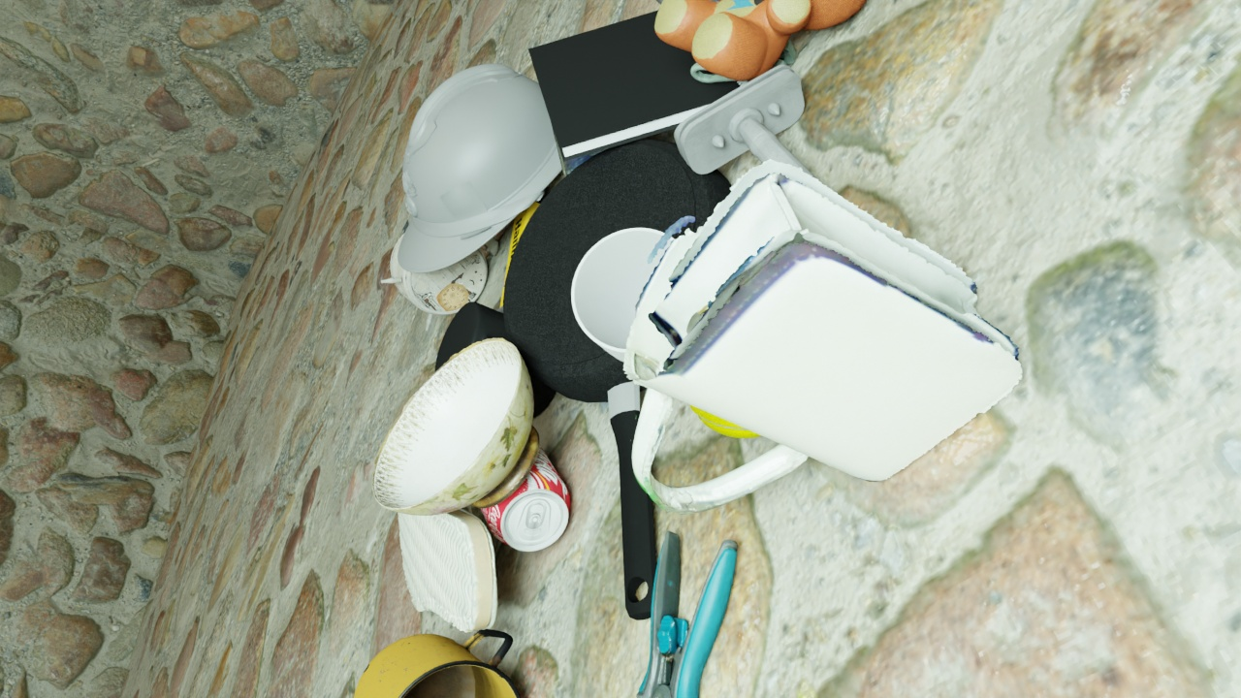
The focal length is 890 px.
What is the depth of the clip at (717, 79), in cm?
64.3
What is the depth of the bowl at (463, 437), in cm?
63.4
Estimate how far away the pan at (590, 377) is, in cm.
61.7
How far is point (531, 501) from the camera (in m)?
0.656
